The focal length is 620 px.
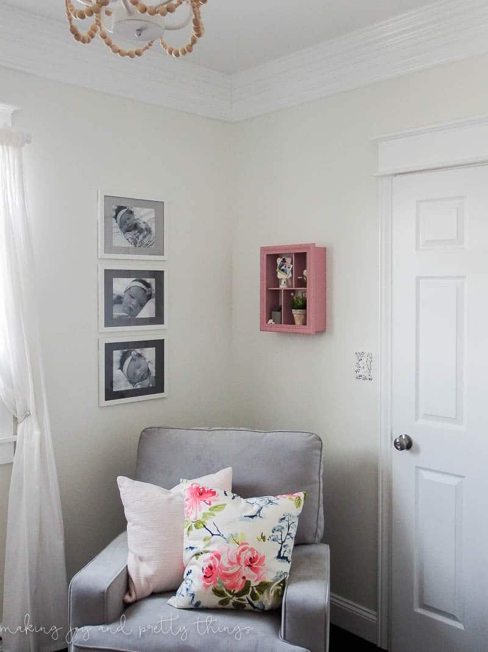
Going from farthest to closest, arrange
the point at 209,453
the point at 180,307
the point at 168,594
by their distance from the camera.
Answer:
the point at 180,307
the point at 209,453
the point at 168,594

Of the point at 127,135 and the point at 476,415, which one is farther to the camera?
the point at 127,135

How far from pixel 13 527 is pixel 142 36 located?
1889 mm

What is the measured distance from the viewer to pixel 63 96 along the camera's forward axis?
265cm

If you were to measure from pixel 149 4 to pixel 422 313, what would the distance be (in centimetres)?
160

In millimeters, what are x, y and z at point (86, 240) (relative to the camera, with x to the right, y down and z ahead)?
(-702, -380, 2764)

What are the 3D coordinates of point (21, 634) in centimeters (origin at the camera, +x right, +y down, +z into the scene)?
(-87, 120, 242)

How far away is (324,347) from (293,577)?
111cm

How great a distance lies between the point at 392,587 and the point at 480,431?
2.69 ft

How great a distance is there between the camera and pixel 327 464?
294 centimetres

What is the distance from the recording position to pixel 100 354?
2826 mm

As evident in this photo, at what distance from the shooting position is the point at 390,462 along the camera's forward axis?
2.67m

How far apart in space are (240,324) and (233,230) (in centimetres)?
51

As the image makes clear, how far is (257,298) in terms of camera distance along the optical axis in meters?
3.24

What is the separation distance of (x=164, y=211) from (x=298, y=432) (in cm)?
125

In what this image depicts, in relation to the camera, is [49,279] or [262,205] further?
[262,205]

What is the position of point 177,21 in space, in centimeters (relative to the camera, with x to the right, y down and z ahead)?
(-27, -123, 251)

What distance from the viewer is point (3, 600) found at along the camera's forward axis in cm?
240

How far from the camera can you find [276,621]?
208 cm

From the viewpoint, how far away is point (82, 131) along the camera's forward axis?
8.94ft

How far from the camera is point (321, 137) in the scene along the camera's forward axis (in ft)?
9.51

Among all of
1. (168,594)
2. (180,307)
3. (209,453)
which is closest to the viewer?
(168,594)

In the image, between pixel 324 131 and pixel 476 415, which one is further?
pixel 324 131
